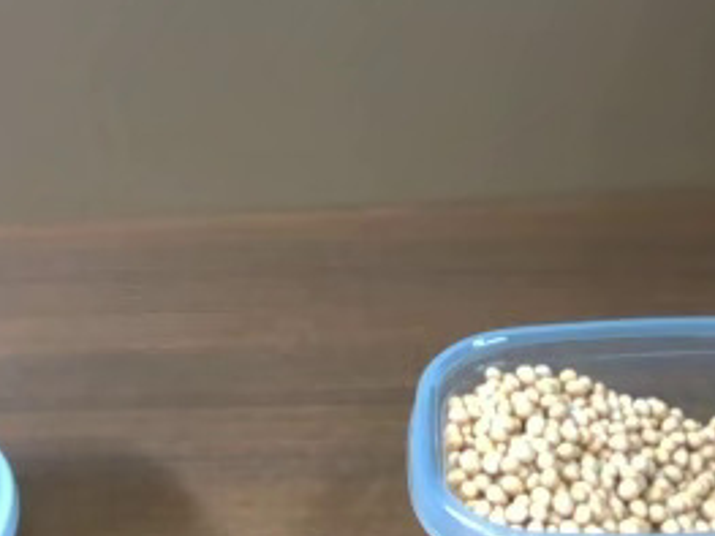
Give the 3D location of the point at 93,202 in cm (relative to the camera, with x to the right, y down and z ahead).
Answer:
(-19.1, -4.8, 64.8)

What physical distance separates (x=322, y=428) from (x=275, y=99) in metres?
0.271

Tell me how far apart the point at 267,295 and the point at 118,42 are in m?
0.206

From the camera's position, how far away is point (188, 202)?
0.645m

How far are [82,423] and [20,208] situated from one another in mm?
273

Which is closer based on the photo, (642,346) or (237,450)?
(642,346)

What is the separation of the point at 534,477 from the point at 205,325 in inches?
10.76

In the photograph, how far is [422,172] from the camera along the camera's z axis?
0.625m

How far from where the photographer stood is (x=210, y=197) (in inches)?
25.25

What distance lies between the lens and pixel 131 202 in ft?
2.122

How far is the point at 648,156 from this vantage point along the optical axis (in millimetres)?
609

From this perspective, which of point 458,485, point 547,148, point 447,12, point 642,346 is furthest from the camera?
point 547,148

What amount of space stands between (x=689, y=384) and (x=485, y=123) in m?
0.308

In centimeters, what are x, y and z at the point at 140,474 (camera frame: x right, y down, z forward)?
(-9.6, 9.1, 39.9)

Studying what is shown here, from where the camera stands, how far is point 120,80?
0.602 metres

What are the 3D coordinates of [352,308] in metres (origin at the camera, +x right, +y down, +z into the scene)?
(-0.003, 0.023, 0.508)

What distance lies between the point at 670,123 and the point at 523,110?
103 mm

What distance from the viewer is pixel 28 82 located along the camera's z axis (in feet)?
1.990

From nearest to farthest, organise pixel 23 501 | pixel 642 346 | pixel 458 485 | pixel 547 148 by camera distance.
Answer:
pixel 458 485 → pixel 642 346 → pixel 23 501 → pixel 547 148

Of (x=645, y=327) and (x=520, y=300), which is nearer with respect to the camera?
(x=645, y=327)

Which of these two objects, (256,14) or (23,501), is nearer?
(23,501)

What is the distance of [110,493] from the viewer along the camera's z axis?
0.388 m

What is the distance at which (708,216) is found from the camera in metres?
0.576
